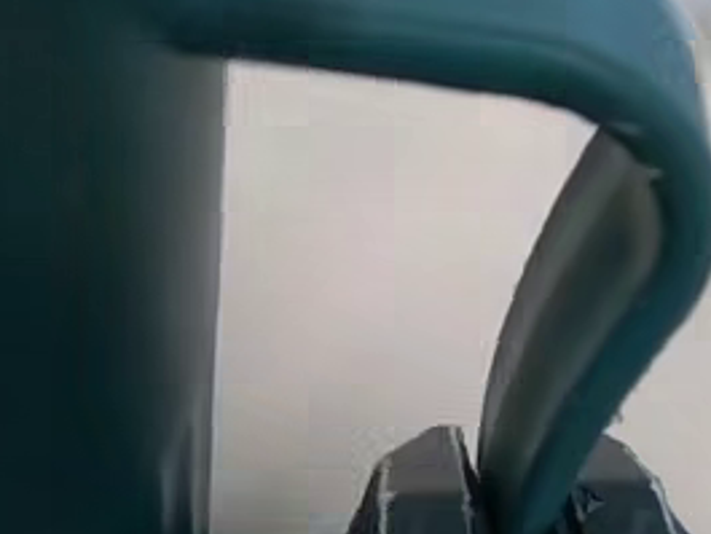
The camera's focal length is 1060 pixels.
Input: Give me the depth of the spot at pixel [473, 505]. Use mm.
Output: 74
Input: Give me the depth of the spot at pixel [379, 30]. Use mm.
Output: 57
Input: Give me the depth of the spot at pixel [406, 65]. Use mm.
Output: 58
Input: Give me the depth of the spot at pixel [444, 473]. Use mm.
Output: 77
